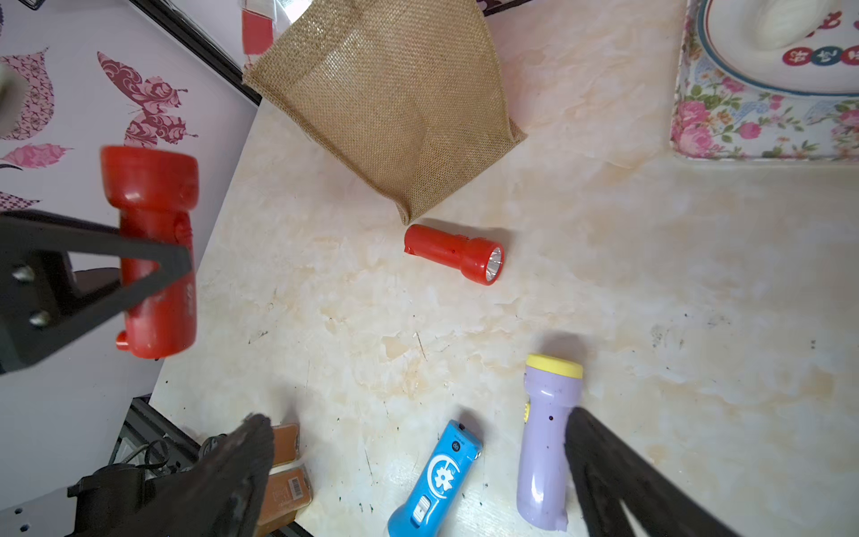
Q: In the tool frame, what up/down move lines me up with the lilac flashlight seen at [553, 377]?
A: Move the gripper 107 mm down.
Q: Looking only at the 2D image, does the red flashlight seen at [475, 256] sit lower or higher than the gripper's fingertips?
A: In the 2D image, the red flashlight seen at [475, 256] appears higher than the gripper's fingertips.
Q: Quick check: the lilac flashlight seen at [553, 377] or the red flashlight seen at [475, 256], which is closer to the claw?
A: It's the lilac flashlight.
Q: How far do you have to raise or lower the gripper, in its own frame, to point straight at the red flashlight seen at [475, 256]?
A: Move 52 mm down.
